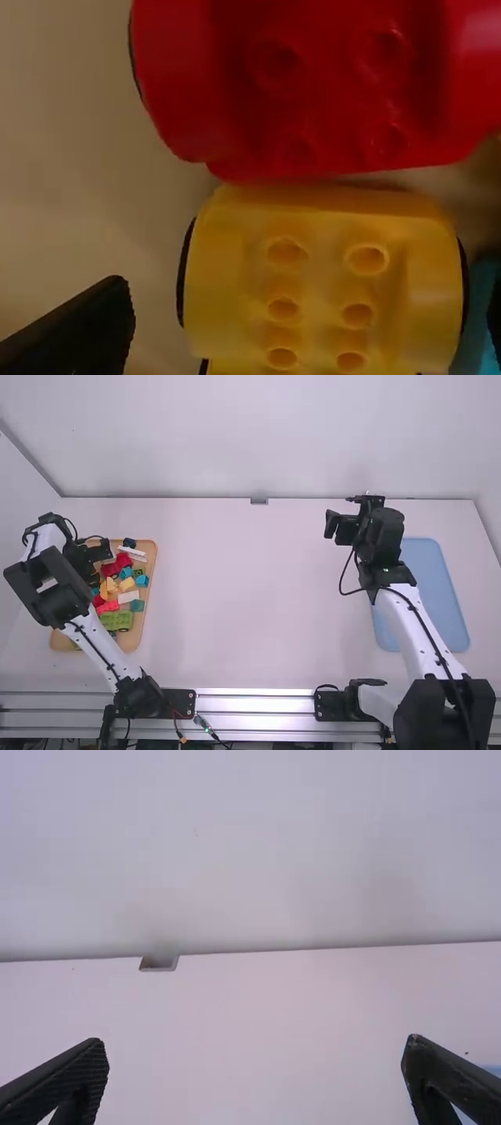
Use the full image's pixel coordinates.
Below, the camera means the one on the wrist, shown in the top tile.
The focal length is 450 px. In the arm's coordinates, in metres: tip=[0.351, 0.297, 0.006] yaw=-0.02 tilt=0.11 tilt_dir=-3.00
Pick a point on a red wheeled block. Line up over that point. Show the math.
Red wheeled block: pixel (328, 48)
Where the gripper would land: (312, 299)
Gap right in the image ~ 0.003 m
Gap up in the image ~ 0.056 m
Image right, in the arm's axes = (cos(yaw), sin(yaw)) = (cos(-0.02), sin(-0.02)) = (1.000, -0.020)
Image up, in the arm's axes = (-sin(yaw), cos(yaw)) = (0.020, 1.000)
Move = gap right * image right + gap up * image up = 0.003 * (1.000, -0.020) + 0.056 * (0.020, 1.000) = (0.004, 0.056) m
New position = tip + move = (0.351, 0.297) + (0.004, 0.056) = (0.355, 0.353) m
Distance to move = sqrt(0.004**2 + 0.056**2) = 0.056 m
Already lined up (within 0.02 m)? 0.056 >= 0.02, so no
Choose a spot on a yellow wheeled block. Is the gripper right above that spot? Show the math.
Yellow wheeled block: pixel (321, 276)
Where the gripper would land: (312, 299)
Gap right in the image ~ 0.002 m
Gap up in the image ~ 0.009 m
Image right, in the arm's axes = (cos(yaw), sin(yaw)) = (cos(-0.02), sin(-0.02)) = (1.000, -0.020)
Image up, in the arm's axes = (-sin(yaw), cos(yaw)) = (0.020, 1.000)
Move = gap right * image right + gap up * image up = 0.002 * (1.000, -0.020) + 0.009 * (0.020, 1.000) = (0.002, 0.009) m
New position = tip + move = (0.351, 0.297) + (0.002, 0.009) = (0.353, 0.306) m
Distance to move = sqrt(0.002**2 + 0.009**2) = 0.009 m
Lined up (within 0.02 m)? 0.009 < 0.02, so yes
